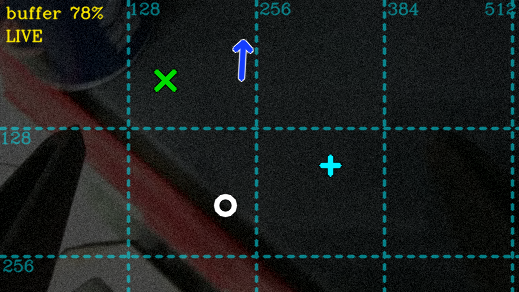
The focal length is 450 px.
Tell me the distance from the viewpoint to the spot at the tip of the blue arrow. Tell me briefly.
Approximately 0.188 meters.
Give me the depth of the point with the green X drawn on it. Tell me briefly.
0.185 meters, roughly.
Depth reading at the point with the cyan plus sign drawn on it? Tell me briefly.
0.171 meters.
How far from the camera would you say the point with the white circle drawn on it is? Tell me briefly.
The camera is 0.169 meters from the point with the white circle drawn on it.
